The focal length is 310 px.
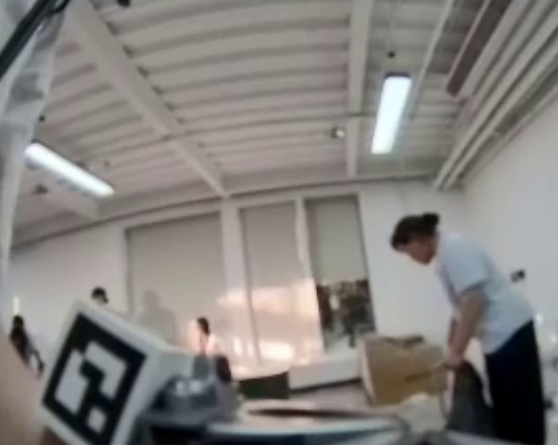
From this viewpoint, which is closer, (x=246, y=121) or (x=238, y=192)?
(x=246, y=121)

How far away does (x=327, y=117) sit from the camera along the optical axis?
9.825 ft

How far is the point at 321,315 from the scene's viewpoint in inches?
158.71

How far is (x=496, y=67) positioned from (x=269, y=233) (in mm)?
3287

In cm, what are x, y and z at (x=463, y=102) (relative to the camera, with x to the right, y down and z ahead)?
(171.7, -129.7, 274.1)

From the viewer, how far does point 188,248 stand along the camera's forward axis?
4.586 meters

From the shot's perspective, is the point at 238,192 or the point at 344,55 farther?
the point at 238,192

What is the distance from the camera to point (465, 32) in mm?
1972

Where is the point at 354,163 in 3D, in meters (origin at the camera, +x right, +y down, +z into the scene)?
(0.867, -0.729, 3.753)

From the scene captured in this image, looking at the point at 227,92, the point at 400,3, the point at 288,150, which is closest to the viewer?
the point at 400,3

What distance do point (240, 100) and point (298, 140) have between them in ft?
2.893

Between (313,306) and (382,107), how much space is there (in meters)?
2.580

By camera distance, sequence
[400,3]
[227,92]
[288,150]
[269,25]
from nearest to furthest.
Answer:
[400,3], [269,25], [227,92], [288,150]

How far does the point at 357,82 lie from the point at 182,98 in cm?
149.7

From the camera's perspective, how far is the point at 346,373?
11.713 feet

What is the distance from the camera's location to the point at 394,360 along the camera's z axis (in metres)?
2.519

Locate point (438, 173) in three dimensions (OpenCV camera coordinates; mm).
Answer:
(2010, -715, 3773)

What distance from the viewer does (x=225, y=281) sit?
14.230 feet

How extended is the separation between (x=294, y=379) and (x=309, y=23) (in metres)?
3.629

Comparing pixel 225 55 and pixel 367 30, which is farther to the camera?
pixel 225 55

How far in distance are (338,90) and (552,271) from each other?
8.394 feet

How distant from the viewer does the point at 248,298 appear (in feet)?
13.731

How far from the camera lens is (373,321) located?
3.831 metres
